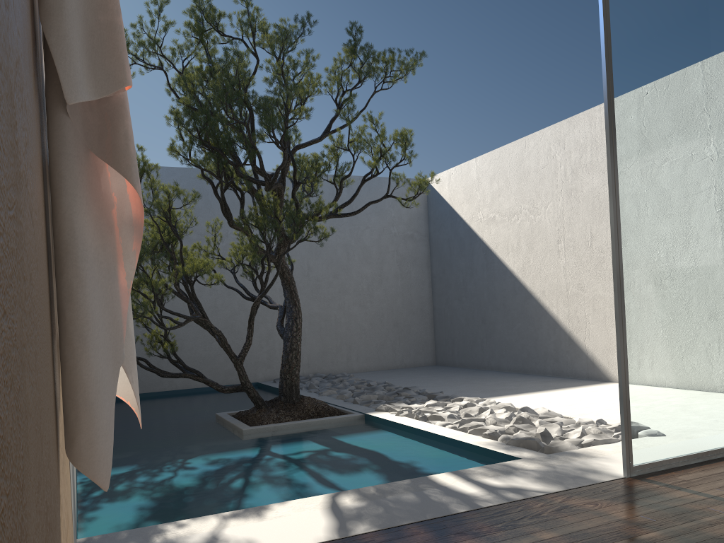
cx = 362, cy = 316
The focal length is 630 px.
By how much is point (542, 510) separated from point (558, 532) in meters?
0.24

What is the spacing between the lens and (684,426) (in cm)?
302

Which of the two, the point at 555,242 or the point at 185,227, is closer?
the point at 185,227

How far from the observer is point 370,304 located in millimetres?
8825

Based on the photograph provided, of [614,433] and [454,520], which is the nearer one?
[454,520]

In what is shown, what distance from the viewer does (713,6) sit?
10.4 ft

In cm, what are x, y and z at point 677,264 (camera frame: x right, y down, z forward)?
(152, -25, 302)

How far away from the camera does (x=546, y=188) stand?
6.93 metres

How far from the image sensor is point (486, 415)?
4.53 m

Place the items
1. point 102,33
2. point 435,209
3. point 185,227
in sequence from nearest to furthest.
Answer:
1. point 102,33
2. point 185,227
3. point 435,209

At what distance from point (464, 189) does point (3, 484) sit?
329 inches

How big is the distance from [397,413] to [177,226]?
247cm

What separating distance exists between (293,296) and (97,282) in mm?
4149

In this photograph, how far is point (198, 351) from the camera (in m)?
7.82

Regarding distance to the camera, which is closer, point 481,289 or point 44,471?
point 44,471

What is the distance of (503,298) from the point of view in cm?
773

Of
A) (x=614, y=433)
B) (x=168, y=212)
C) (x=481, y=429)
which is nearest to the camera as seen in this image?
(x=614, y=433)

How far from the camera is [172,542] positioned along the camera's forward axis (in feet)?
7.57

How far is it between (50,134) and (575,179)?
6197 millimetres

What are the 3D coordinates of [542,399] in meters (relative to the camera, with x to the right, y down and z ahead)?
(1.55, 0.70, 5.35)

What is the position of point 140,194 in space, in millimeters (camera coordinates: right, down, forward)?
(-426, -236, 1201)

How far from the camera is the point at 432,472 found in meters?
3.30

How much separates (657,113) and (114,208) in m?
2.68
